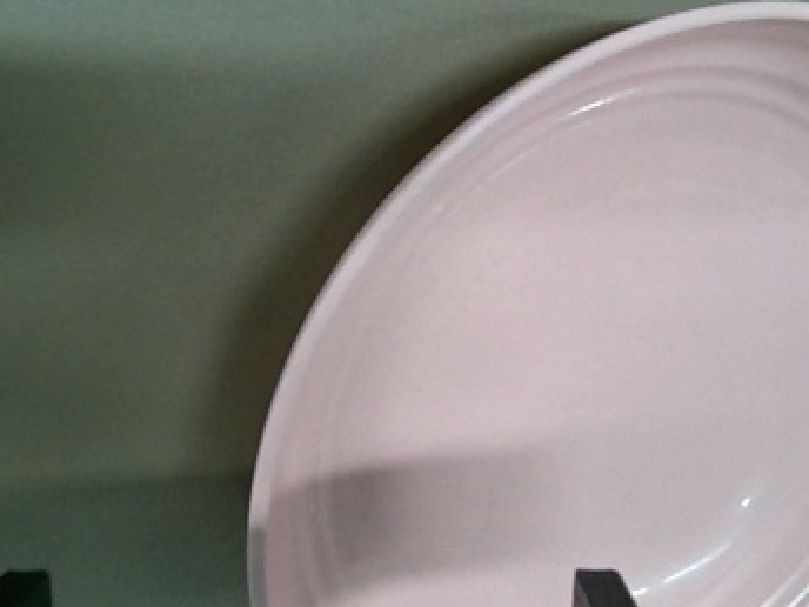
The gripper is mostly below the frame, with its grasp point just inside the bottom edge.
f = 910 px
How big is the gap between the gripper tips and the pink plate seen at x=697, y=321? Reply in plain English.
=> Around 0.105 m, I'd say.
